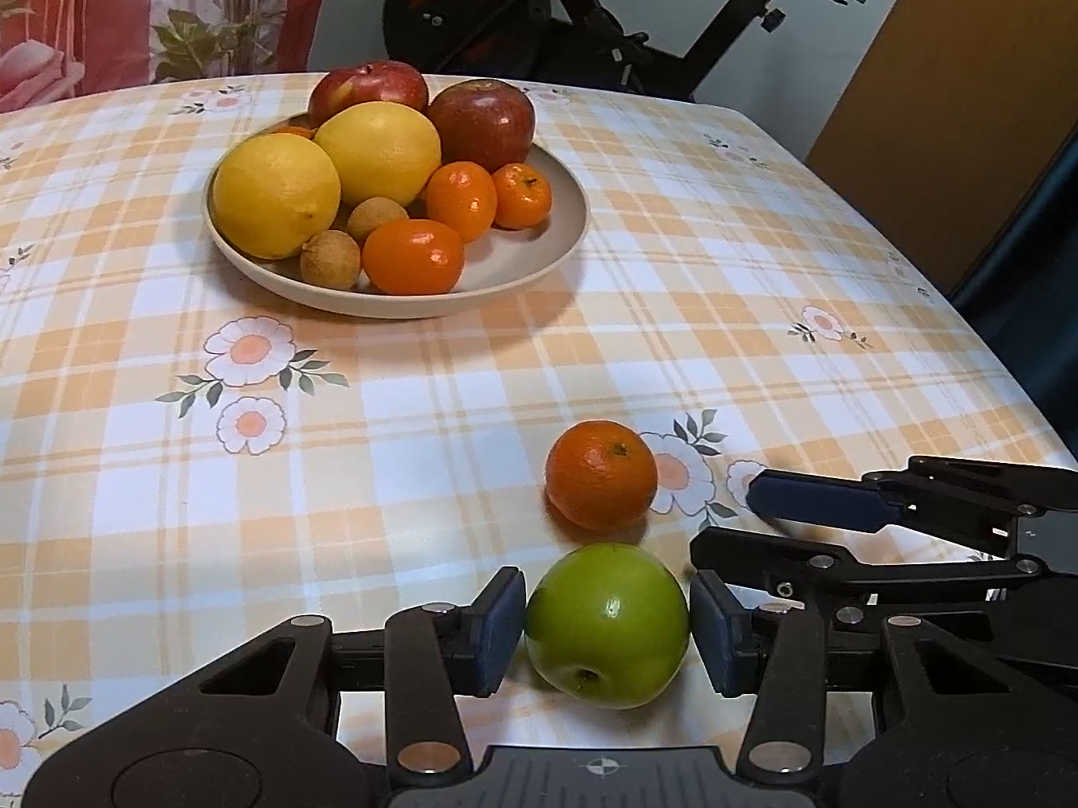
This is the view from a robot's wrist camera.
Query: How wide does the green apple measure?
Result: About 41 millimeters.
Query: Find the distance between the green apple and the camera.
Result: The camera is 135 millimeters from the green apple.
